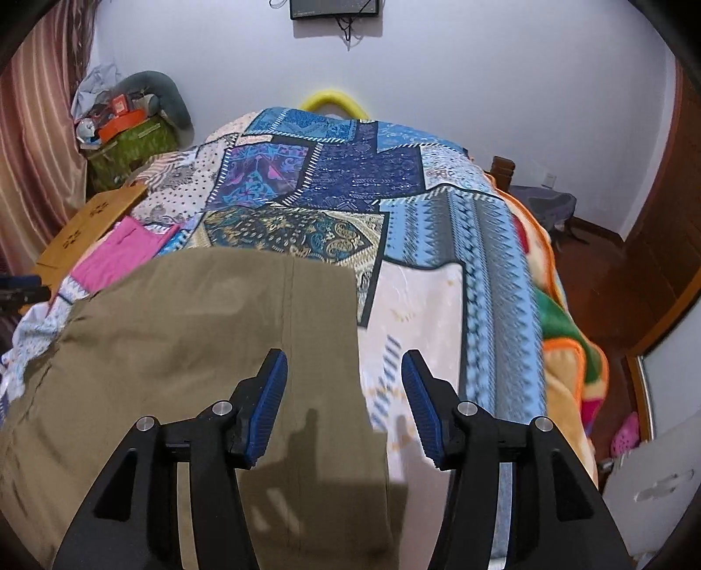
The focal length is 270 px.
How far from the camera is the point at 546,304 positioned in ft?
0.738

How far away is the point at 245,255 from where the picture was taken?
0.787ft

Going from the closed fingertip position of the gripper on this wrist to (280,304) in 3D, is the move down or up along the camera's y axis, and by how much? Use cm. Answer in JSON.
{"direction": "up", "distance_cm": 2.6}

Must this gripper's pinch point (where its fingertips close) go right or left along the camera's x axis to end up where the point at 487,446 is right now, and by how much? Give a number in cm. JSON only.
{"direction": "right", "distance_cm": 3.9}

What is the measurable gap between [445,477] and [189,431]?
0.182 metres

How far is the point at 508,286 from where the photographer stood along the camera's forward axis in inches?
9.65

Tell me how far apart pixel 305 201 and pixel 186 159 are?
408mm

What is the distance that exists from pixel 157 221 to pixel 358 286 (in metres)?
0.437

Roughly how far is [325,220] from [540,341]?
26.9 cm

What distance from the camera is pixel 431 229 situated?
0.308 m

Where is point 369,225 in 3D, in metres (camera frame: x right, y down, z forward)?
(0.033, -0.080, 0.320)

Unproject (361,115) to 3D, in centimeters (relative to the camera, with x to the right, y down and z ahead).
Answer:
(9.5, -85.4, 112.0)

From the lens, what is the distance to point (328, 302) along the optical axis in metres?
0.244

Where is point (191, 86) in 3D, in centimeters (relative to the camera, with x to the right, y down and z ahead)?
(-85.1, -115.8, 101.7)

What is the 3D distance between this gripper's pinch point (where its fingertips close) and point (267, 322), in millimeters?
100

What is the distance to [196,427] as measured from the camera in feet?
0.215

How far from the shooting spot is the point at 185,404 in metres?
0.147

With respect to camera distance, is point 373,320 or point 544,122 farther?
point 544,122

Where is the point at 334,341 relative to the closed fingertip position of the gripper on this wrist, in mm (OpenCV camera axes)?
(-7, 6, 97)

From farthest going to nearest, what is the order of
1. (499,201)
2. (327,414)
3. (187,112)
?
(187,112) → (499,201) → (327,414)

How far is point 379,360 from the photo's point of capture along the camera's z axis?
22.4 centimetres

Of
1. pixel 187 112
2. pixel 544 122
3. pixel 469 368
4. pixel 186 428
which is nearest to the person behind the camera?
pixel 186 428

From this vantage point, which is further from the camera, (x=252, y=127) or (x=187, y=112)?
(x=187, y=112)

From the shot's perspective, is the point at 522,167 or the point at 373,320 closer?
the point at 373,320

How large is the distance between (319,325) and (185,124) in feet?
5.440

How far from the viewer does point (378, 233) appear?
1.006 ft

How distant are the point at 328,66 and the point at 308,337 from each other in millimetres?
1323
